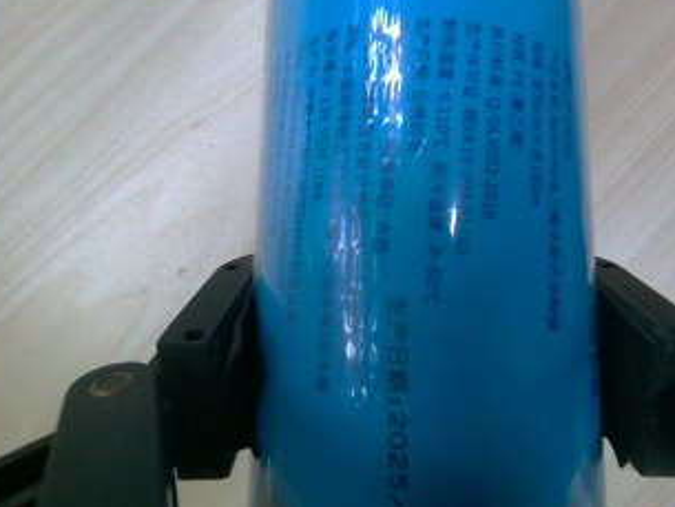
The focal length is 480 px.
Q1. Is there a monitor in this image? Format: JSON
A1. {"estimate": false}

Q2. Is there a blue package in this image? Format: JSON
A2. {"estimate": true}

